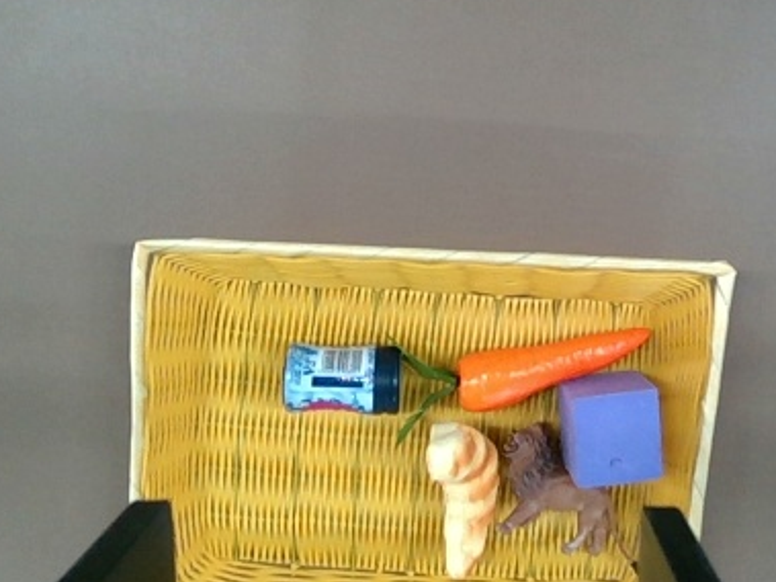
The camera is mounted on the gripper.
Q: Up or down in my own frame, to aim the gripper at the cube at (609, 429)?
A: down
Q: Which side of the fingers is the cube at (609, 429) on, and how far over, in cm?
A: 10.8cm to the right
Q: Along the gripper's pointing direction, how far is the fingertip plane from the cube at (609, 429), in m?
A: 0.352m
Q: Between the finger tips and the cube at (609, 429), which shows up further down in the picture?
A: the finger tips
